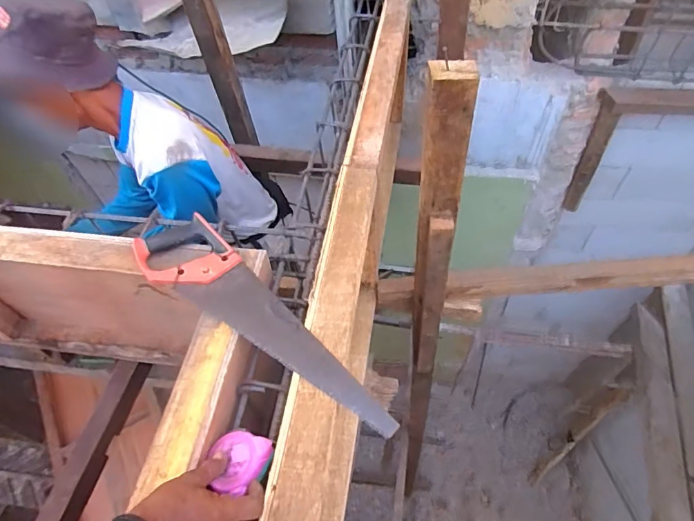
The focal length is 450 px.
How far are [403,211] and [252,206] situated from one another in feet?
3.01

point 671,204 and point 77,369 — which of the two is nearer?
point 77,369

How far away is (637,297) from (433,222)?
82.04 inches

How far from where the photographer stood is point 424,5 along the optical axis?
55.24 inches

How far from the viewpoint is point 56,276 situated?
0.90m

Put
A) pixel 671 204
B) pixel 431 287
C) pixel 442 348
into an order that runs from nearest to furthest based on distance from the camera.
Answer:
pixel 431 287, pixel 671 204, pixel 442 348

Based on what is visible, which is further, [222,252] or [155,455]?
[222,252]

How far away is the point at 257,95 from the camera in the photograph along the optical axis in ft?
5.50

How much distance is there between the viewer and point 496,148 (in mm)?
1695

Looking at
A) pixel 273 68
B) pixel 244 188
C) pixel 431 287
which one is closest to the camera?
pixel 431 287

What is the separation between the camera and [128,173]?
129.2 cm

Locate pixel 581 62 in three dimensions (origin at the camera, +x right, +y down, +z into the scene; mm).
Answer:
(779, -658, 1488)

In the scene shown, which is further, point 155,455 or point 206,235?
point 206,235

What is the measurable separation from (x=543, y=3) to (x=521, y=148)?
501 mm

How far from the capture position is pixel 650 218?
1950mm

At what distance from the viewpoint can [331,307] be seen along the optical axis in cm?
67.7

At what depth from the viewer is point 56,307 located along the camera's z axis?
1.03 metres

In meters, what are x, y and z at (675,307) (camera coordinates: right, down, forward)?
(1.442, 0.208, 1.942)

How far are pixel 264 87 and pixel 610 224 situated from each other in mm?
1619

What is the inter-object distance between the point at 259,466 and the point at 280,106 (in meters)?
1.39

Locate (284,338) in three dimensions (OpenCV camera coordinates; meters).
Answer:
(-0.089, 0.112, 0.647)

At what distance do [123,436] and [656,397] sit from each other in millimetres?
2094

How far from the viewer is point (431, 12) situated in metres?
1.42
